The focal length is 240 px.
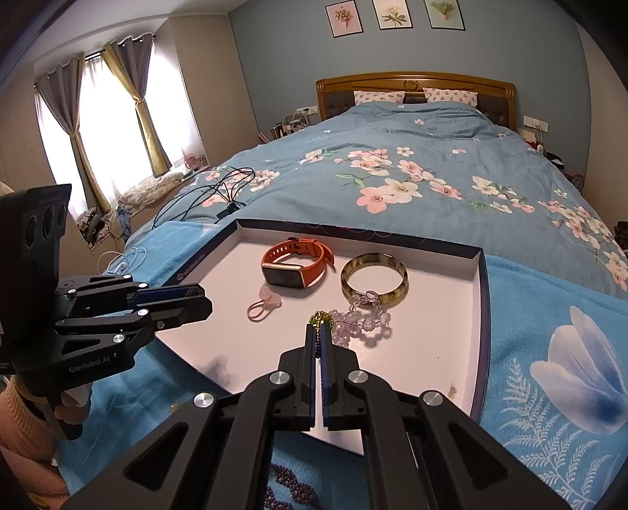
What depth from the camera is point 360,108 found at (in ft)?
5.059

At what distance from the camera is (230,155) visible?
234.4 cm

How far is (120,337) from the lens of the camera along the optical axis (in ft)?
0.298

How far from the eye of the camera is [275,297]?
0.720 feet

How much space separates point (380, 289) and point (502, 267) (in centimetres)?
13.2

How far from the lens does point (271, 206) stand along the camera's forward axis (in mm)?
518

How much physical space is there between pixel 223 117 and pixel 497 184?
101.68 inches

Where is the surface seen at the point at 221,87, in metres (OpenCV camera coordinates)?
(-1.005, -1.989, 1.887)

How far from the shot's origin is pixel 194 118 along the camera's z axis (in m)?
1.799

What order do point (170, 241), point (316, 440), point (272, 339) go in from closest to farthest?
1. point (316, 440)
2. point (272, 339)
3. point (170, 241)

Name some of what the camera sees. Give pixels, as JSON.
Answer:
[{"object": "green bead ornament", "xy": [321, 318]}]

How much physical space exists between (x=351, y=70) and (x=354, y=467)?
2478 mm

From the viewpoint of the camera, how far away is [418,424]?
6.2 cm

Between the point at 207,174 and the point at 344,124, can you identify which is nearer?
the point at 207,174

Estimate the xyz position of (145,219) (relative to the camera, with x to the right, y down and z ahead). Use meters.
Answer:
(-1.493, -0.458, 1.709)

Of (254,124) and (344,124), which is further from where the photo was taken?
(254,124)

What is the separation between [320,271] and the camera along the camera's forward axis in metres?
0.232

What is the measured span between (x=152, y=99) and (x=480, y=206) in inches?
110.28
